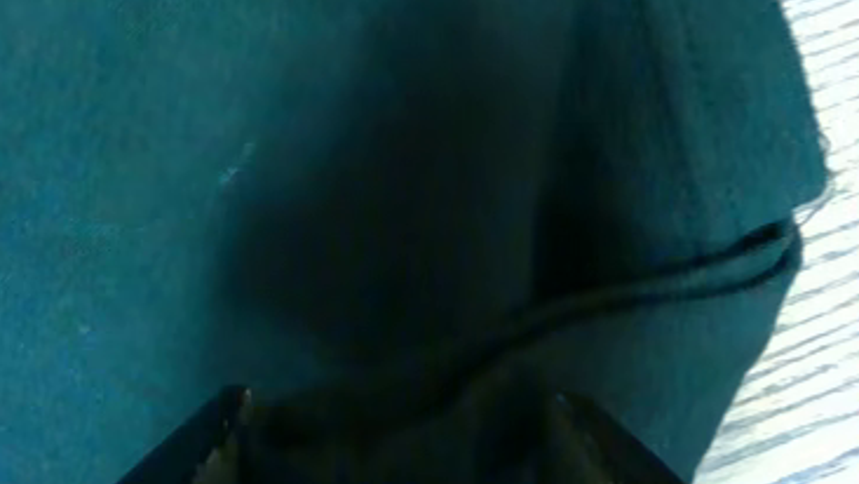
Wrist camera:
Operator: how far to the fabric at pixel (341, 137) from the fingertips
Robot: roughly 1.8 inches
